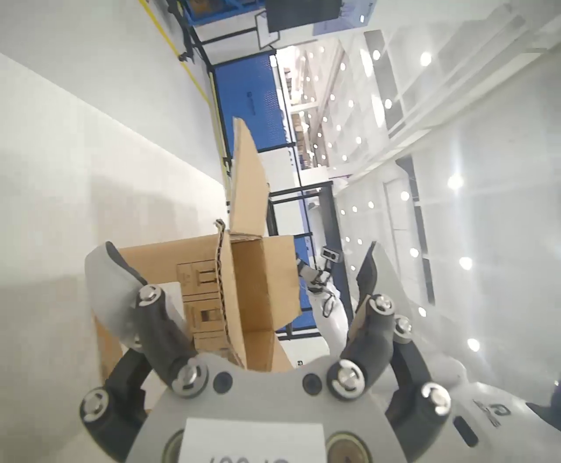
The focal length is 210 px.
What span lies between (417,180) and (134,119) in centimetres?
576.8

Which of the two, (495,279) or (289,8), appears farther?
(495,279)

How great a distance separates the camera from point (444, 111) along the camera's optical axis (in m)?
3.930

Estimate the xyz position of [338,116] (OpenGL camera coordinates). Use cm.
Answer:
(199.3, 337.0, -587.0)

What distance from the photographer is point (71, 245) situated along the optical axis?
0.679ft

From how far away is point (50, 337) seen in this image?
6.58 inches

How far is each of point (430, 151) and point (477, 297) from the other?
3.222m

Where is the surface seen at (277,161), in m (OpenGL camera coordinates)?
(0.136, 1.112, -3.146)

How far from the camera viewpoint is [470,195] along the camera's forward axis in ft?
12.666

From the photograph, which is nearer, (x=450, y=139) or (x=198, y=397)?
(x=198, y=397)

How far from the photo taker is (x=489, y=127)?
3596 mm

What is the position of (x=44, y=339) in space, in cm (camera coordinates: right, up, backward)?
(-19.1, -8.8, -16.2)

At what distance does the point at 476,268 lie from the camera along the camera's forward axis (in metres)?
3.740

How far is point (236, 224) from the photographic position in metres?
0.215

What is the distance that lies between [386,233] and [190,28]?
586.5cm

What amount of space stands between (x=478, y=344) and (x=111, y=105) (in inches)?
232.98

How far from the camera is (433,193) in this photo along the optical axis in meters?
4.569

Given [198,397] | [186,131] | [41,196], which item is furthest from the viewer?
[186,131]

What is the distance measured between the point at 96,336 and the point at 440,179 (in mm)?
5925

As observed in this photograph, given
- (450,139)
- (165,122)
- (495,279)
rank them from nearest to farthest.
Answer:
(165,122)
(495,279)
(450,139)

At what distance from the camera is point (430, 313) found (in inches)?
173.28

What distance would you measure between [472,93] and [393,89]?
155.4 cm

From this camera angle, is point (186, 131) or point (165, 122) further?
point (186, 131)
